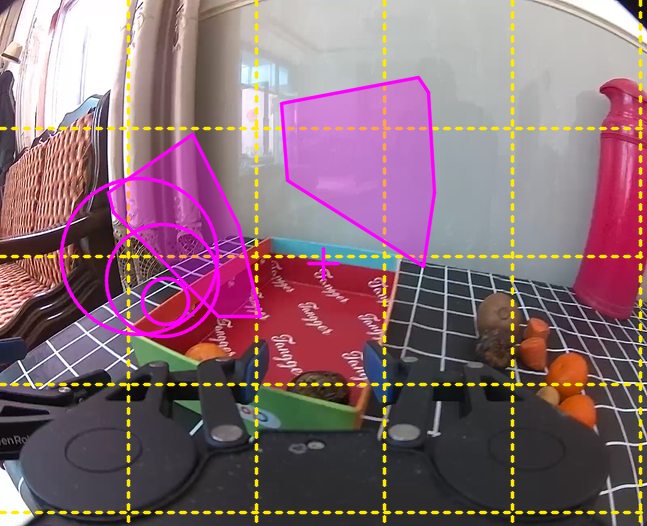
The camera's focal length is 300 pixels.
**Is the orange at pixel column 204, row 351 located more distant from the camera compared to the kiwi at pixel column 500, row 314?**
No.

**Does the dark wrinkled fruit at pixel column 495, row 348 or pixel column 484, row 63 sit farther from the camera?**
Pixel column 484, row 63.

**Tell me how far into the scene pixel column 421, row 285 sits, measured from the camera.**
41.9 cm.

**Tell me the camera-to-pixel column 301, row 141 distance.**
54.7 cm.

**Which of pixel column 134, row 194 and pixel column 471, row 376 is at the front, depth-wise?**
Pixel column 471, row 376.

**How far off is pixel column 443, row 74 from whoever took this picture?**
40.6 cm.

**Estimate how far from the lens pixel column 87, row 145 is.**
56.9 cm.

